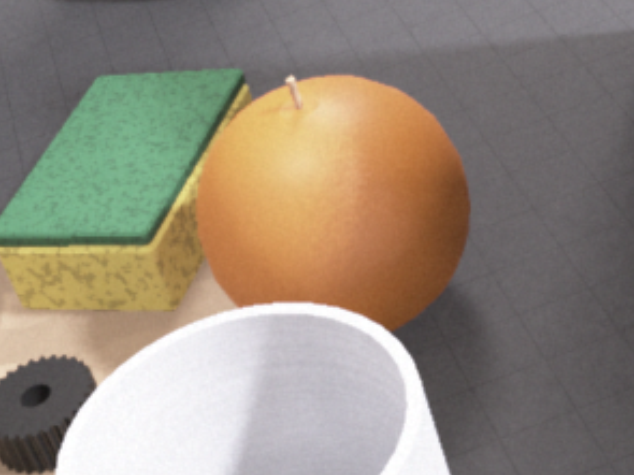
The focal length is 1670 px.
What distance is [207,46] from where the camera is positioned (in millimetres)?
707

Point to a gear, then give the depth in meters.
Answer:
(35, 411), 0.517 meters

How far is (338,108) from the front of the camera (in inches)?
19.41

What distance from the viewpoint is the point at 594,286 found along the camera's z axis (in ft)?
1.709

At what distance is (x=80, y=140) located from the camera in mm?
600

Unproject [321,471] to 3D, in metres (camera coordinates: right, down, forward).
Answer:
(0.001, 0.059, 0.429)

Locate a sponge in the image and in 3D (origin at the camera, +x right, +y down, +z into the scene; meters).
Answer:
[119, 194], at (-0.067, -0.014, 0.565)

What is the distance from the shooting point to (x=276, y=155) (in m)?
0.486

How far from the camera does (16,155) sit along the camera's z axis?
0.677 m

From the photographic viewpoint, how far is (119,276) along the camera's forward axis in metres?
0.560

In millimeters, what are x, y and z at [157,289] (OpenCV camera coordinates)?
(-53, 17, 558)

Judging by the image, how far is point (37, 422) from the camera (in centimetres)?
51.3
